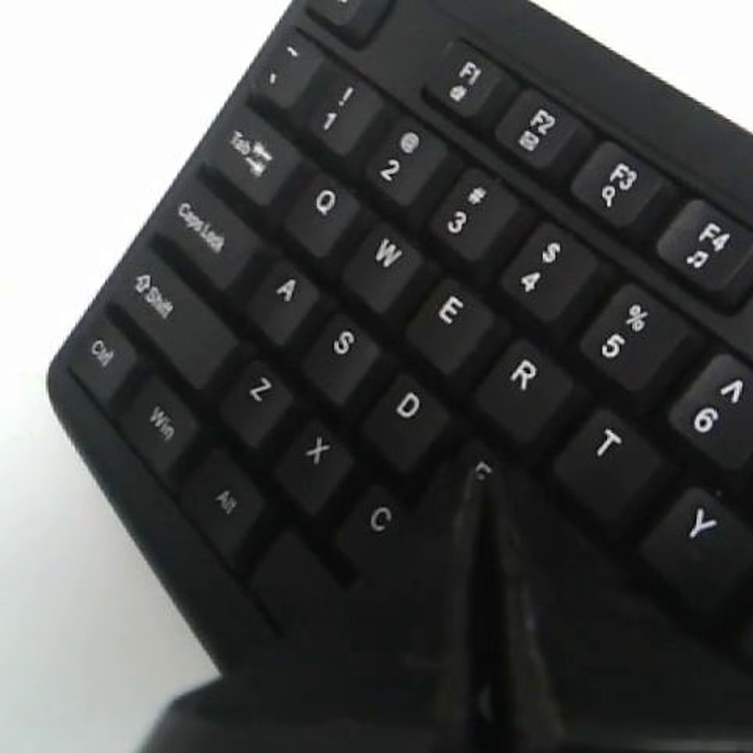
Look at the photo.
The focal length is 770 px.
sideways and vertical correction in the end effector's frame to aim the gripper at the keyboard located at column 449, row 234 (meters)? It's 0.006 m left and 0.042 m up in the gripper's frame.
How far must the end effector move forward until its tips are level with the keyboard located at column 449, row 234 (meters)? That'd be 0.044 m.
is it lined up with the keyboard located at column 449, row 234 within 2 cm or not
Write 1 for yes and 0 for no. 0
